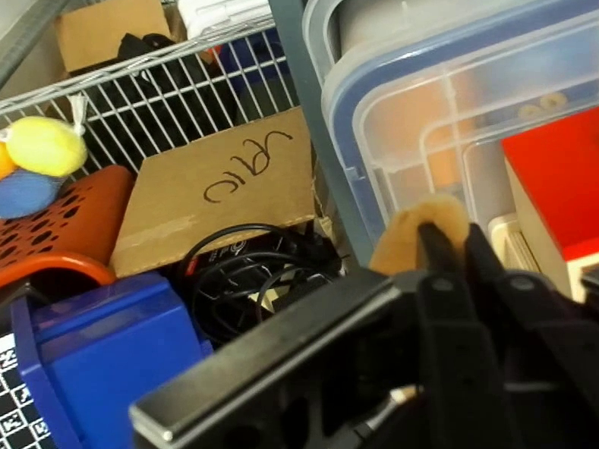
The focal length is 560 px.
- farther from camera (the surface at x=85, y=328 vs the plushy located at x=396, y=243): the surface at x=85, y=328
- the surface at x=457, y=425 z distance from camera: 0.075 m
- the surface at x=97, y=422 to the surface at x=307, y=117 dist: 0.302 m
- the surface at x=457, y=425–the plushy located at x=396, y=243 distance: 0.105 m
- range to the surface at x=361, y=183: 0.320 m
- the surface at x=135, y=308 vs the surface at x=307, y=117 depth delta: 0.122 m
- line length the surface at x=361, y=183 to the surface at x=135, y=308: 0.267 m
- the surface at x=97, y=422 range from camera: 0.474 m
